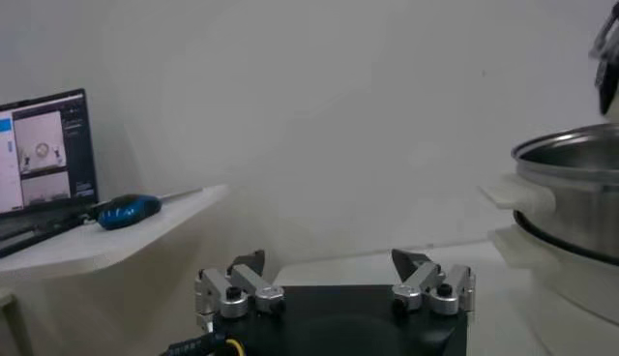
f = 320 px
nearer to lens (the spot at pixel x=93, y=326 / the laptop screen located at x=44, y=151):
the laptop screen located at x=44, y=151
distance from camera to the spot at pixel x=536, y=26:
54.9 cm
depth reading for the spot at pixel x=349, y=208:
68.8 cm
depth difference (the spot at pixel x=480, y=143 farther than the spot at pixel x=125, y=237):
23.4 cm
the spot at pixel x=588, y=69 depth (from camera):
54.7 cm
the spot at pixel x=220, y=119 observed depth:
70.2 cm
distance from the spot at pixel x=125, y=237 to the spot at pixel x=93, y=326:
74.4 cm
